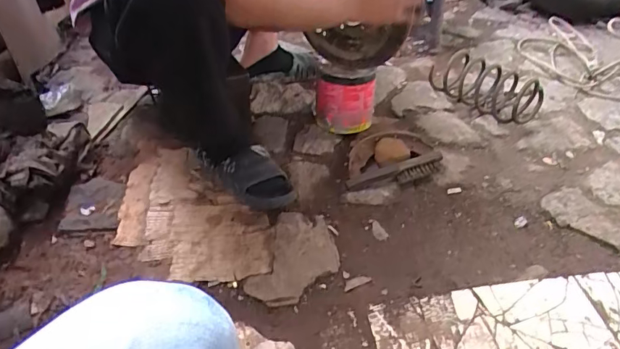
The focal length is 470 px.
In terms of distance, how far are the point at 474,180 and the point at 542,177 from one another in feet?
0.495

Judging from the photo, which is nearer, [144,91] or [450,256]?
[450,256]

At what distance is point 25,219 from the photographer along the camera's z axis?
35.05 inches

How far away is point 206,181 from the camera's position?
3.258 ft

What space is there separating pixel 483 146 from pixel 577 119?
0.295 meters

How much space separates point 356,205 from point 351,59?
0.353 m

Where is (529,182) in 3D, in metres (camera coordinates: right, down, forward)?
(0.480, 0.018, 1.023)

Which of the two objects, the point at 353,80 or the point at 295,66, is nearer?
the point at 353,80

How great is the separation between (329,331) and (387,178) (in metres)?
0.378

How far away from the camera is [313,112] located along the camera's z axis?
122.9 cm

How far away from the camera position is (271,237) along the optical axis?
2.970ft

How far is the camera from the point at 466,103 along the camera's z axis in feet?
4.208

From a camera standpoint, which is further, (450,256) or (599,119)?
(599,119)

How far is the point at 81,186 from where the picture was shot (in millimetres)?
983

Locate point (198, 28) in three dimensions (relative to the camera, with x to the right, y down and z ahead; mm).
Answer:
(-158, -206, 658)

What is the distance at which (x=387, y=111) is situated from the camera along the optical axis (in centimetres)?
124.4

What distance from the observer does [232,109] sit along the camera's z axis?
108.7cm

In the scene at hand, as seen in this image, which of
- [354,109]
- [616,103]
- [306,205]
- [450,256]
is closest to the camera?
[450,256]

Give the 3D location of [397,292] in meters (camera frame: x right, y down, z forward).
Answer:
(0.156, 0.211, 0.837)

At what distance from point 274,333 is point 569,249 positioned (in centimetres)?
58.4

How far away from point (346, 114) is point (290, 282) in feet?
1.594

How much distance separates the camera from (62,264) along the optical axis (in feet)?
2.832

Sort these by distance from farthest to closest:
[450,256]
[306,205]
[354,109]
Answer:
1. [354,109]
2. [306,205]
3. [450,256]
